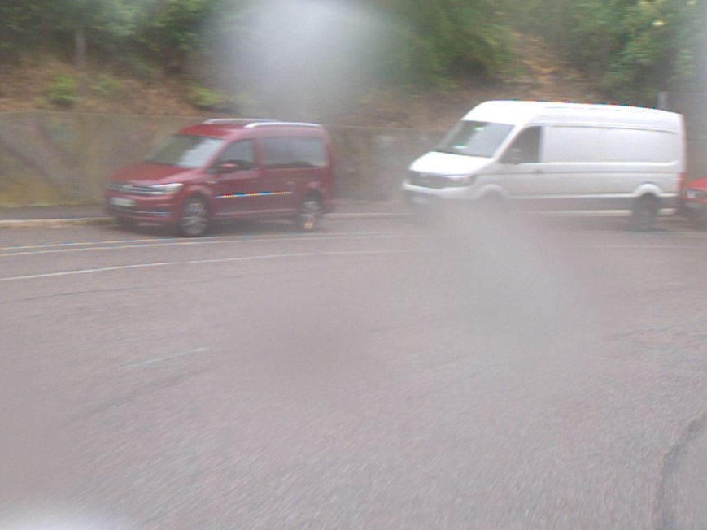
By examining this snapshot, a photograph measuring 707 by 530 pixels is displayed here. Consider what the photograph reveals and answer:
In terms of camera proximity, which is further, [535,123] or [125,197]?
[535,123]

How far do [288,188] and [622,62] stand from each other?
16184mm

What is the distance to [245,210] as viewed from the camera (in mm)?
22470

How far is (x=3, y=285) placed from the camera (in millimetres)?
14257

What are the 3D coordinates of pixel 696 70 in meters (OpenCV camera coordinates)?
(9.45, -5.18, 37.54)

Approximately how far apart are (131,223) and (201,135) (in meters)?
1.90

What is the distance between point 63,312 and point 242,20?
786 inches

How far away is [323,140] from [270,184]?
1861 millimetres

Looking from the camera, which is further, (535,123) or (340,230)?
(535,123)

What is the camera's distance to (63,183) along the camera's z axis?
24.7 m

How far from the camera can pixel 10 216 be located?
21.5 metres

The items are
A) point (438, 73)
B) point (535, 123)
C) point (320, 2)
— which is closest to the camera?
point (535, 123)

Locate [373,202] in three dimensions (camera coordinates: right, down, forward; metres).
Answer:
(0.45, -1.39, 30.39)

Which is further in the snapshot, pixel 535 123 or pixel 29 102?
pixel 535 123

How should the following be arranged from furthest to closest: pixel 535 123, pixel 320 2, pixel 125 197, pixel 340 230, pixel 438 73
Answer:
pixel 438 73
pixel 320 2
pixel 535 123
pixel 340 230
pixel 125 197

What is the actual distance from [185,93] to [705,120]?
15.7 metres

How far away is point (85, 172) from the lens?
25.2 metres

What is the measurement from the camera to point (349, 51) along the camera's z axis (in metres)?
33.0

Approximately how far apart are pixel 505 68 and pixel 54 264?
20.2m

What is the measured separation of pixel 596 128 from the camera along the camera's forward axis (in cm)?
2826

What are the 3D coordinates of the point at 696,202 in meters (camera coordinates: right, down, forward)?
(7.77, -1.38, 31.04)

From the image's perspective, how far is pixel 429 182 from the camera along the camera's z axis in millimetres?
26982

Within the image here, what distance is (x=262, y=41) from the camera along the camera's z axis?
29766 millimetres
